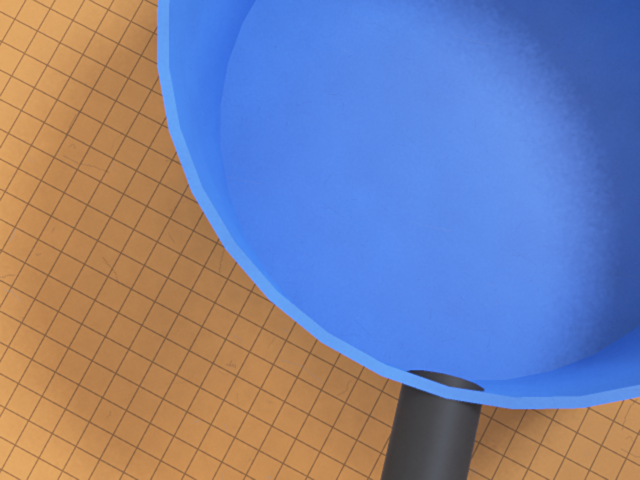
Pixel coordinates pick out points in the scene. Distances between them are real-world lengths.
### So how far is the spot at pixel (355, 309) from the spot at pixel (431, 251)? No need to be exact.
0.03 m

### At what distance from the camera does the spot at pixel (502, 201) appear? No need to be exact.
0.39 m

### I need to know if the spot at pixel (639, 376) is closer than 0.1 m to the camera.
no

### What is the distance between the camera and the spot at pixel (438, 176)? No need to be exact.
0.39 m

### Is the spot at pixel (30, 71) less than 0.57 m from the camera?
yes

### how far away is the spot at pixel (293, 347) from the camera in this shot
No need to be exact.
0.39 m

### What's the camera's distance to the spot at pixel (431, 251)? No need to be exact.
0.39 m

